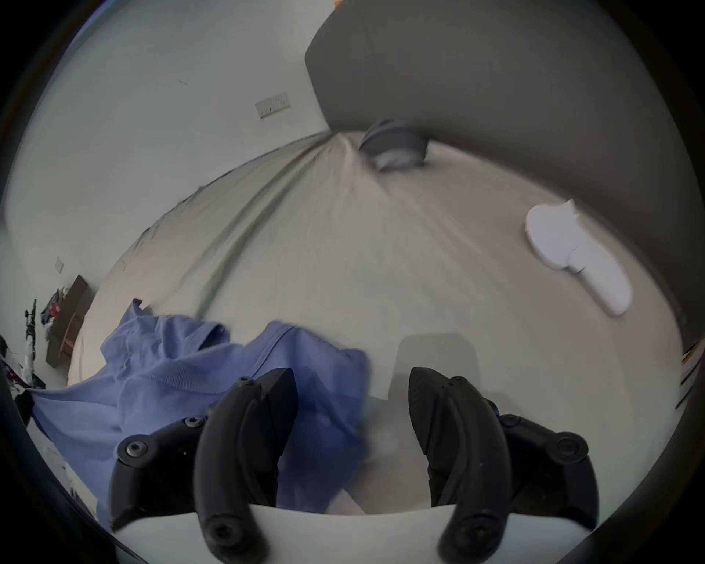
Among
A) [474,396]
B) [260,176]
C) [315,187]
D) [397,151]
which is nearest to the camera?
[474,396]

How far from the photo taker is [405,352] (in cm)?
11.9

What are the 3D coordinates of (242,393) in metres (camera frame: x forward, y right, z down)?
(0.082, -0.053, 0.054)

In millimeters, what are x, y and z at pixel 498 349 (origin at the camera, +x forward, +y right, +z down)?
(102, 89, 41)

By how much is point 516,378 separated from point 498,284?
0.226 ft

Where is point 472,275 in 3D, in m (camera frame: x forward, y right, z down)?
(0.139, 0.090, -0.005)

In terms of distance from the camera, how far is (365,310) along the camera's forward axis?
14.5 centimetres

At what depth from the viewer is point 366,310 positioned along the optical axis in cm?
14.5

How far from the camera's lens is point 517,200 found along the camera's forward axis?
179mm

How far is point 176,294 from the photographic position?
0.764 ft

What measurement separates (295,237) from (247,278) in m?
0.07

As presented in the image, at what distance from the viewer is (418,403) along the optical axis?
4.22 inches

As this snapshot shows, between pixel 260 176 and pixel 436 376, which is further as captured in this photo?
pixel 260 176

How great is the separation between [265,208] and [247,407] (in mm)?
304

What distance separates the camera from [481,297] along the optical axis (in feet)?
0.42

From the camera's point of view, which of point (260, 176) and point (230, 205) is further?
point (260, 176)

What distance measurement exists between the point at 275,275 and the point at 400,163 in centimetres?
25.7

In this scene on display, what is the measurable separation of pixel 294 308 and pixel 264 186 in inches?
13.59

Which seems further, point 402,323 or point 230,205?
point 230,205

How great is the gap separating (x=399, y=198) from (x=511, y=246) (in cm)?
13.3

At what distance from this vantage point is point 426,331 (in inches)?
4.87

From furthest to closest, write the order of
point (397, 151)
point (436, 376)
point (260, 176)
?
point (260, 176)
point (397, 151)
point (436, 376)

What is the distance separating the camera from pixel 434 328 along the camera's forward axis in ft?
0.40
